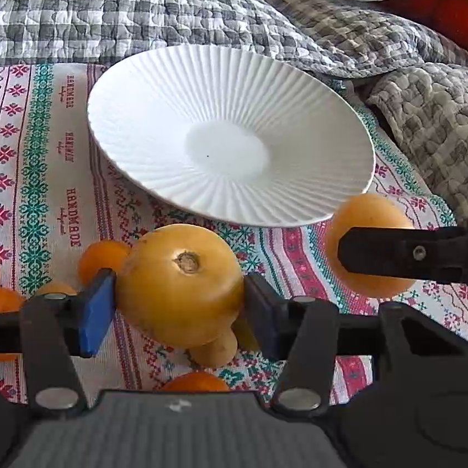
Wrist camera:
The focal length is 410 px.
Q1. teleop here, will the yellow fruit at (180, 278) fit between the pads at 6.4 centimeters open?
A1. Yep.

Q2. What is the distance between the camera and the white plate at (229, 134) (cm)? Round it.
A2. Maybe 33 centimeters.

Q3. Checking: how far is the yellow fruit at (180, 278) from my camera right now (cm)? Round it.
A3. 14 centimeters.

